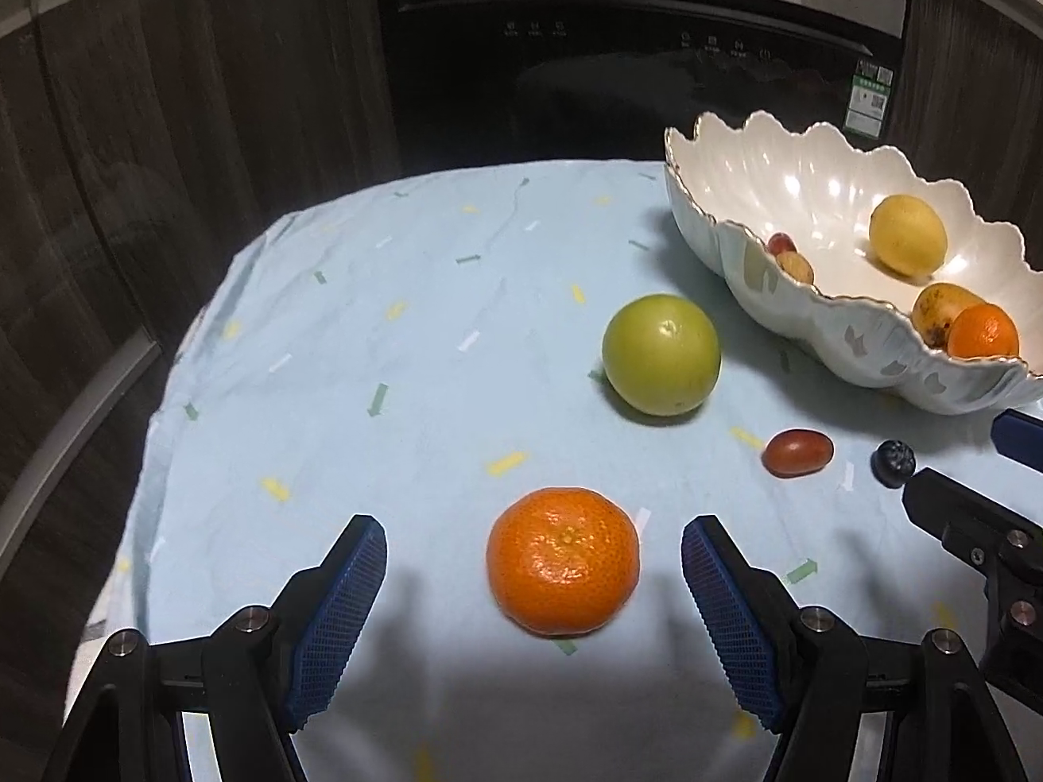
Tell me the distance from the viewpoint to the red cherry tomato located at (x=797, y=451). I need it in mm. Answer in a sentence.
The red cherry tomato located at (x=797, y=451) is at a depth of 172 mm.
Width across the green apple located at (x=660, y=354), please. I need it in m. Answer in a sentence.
Measured across, the green apple located at (x=660, y=354) comes to 0.047 m.
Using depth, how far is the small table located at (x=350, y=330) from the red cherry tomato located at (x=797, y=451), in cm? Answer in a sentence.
From the small table located at (x=350, y=330) to the red cherry tomato located at (x=797, y=451) it is 21.6 cm.
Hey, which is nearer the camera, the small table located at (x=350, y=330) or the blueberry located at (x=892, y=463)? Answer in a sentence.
Looking at the small table located at (x=350, y=330) and the blueberry located at (x=892, y=463), the camera sits closer to the blueberry.
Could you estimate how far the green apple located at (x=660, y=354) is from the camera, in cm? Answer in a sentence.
The camera is separated from the green apple located at (x=660, y=354) by 17.4 cm.
